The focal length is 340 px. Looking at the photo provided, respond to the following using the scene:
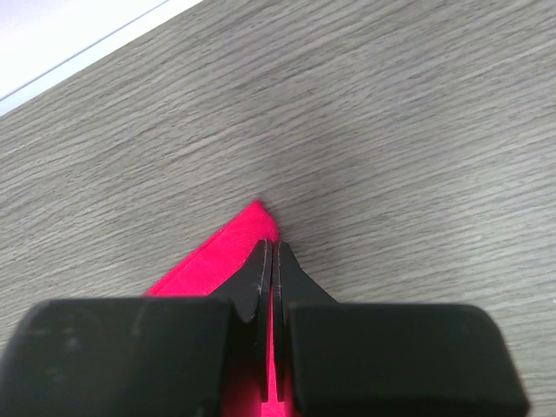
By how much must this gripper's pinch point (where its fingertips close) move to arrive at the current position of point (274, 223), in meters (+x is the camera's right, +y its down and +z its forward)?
(0.001, -0.011, 0.001)

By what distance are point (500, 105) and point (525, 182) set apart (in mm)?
29

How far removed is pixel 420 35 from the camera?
0.125 m

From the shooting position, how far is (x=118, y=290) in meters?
0.180

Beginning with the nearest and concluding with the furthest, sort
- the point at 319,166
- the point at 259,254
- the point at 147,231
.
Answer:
the point at 259,254 < the point at 319,166 < the point at 147,231

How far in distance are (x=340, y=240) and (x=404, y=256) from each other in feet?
0.087

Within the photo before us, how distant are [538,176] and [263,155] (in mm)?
104

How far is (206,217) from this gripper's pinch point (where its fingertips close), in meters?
0.036

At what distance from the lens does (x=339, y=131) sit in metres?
0.138

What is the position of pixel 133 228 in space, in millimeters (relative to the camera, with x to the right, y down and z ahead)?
(-74, 10, 172)

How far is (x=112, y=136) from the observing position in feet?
0.550

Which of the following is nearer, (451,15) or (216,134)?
(451,15)

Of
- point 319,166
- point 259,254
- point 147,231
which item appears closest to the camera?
point 259,254

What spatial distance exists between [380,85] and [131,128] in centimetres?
11.6

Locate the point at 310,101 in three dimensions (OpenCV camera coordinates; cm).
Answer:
(1.3, -4.4, 13.9)

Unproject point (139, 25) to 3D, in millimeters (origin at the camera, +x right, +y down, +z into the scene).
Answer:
(-65, -84, 156)

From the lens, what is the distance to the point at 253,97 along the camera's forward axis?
0.145m

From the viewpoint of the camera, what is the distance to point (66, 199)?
181 mm

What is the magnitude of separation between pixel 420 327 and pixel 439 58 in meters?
0.122

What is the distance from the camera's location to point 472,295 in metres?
0.132

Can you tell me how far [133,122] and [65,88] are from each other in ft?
0.145

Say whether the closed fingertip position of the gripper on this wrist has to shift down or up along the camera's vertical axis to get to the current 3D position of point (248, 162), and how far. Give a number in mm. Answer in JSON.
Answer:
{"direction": "up", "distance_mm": 38}

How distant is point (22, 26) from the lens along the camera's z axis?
6.31 inches

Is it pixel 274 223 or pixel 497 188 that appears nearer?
pixel 497 188

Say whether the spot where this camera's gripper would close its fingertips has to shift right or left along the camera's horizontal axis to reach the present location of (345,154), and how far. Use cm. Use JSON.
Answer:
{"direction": "right", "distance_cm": 3.0}

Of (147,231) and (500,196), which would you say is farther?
(147,231)

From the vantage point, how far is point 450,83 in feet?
0.409
